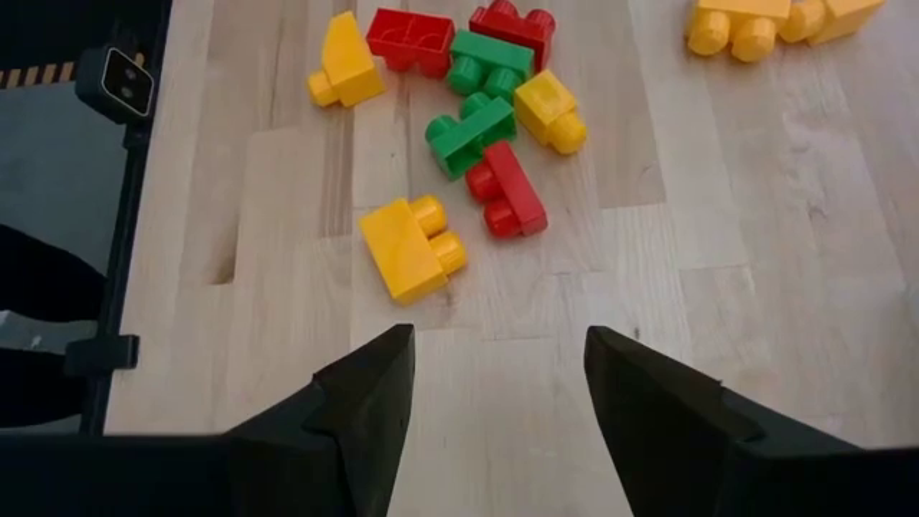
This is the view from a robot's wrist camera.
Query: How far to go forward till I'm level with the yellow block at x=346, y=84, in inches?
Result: Around 11.5 inches.
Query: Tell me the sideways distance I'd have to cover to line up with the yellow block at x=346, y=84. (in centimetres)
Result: 10.2 centimetres left.
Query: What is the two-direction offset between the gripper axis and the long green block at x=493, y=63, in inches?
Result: 0.5 inches right, 2.9 inches up.
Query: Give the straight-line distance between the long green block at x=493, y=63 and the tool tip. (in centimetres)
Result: Around 29.3 centimetres.
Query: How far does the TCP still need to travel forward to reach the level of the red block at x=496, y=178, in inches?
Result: Around 9.1 inches.
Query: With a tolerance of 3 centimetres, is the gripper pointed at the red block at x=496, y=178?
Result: Yes.
